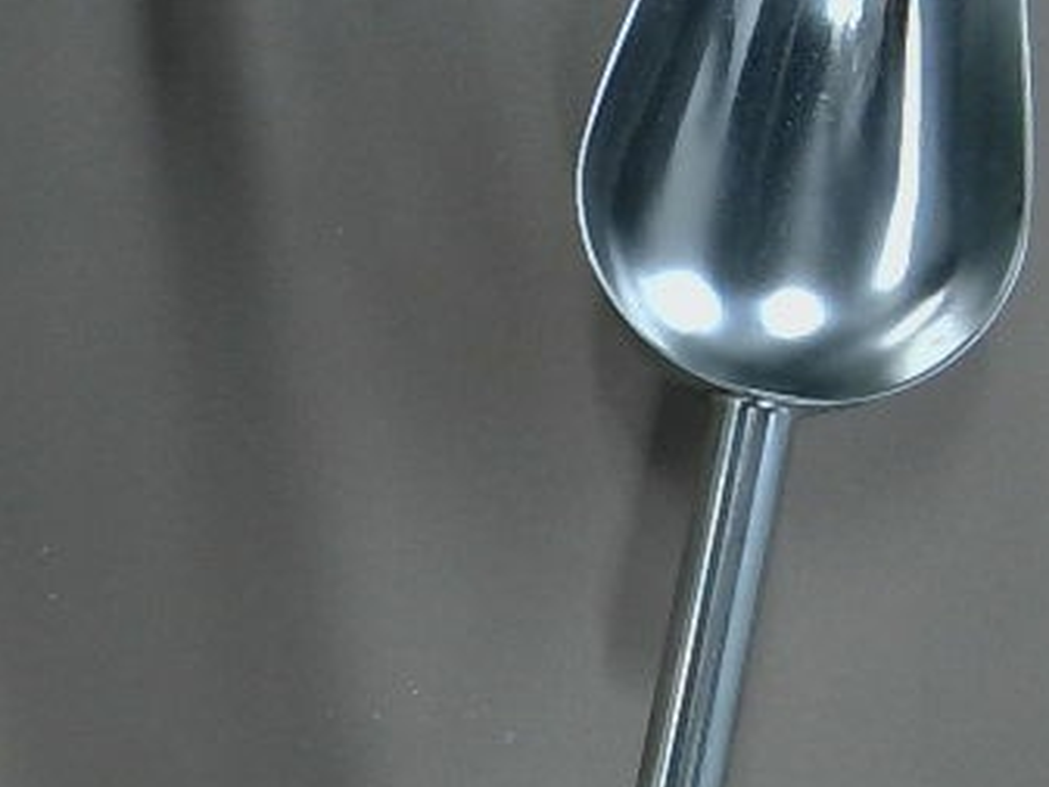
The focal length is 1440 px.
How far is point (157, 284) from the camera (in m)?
0.362
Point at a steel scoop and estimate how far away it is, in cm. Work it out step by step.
Location: (817, 153)
Edges: (627, 321), (994, 321)
Apparent size = 994 - 627 = 367 px
Real size ≈ 7.7 cm
Distance from the camera = focal length · real size / apparent size = 1440 · 7.7 / 367 = 30.2 cm
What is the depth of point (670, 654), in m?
0.307
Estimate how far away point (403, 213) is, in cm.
35.6
